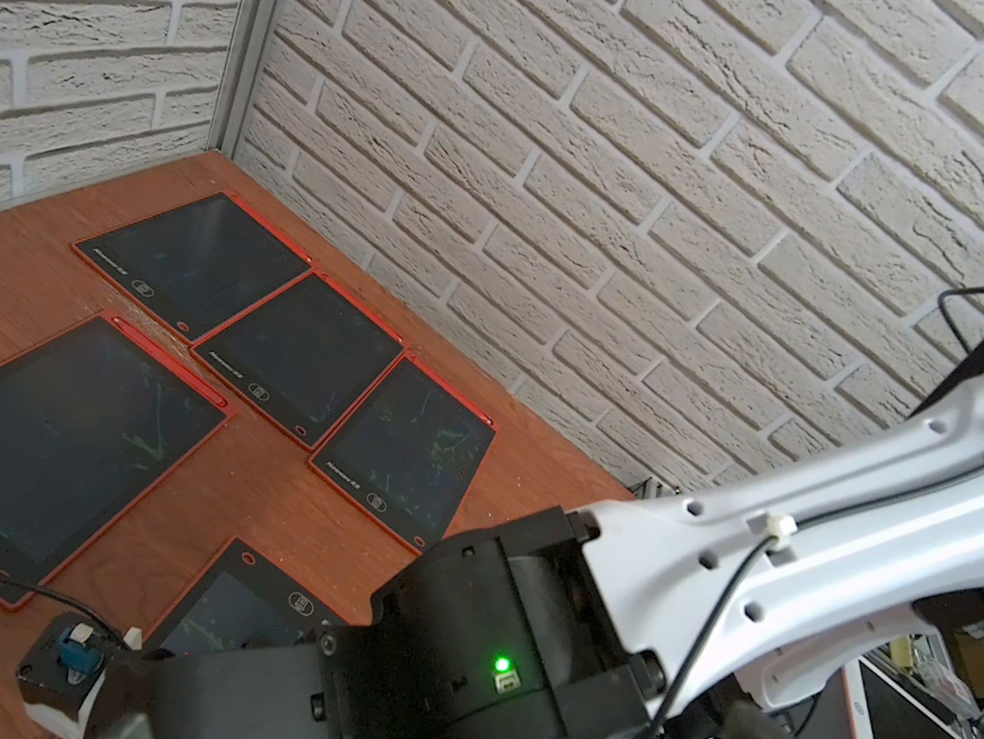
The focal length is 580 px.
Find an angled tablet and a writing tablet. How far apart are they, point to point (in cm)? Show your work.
Angled tablet: at (303, 353), depth ~ 59.6 cm
Writing tablet: at (11, 467), depth ~ 39.6 cm
Difference in the image plane ~ 17.5 cm
Depth difference = 59.6 - 39.6 = 20.0 cm
Straight-line distance = sqrt(difference in the image plane**2 + depth difference**2) = sqrt(17.5**2 + 20.0**2) = 26.6 cm
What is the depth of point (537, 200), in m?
0.65
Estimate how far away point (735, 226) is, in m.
0.59
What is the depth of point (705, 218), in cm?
59.9
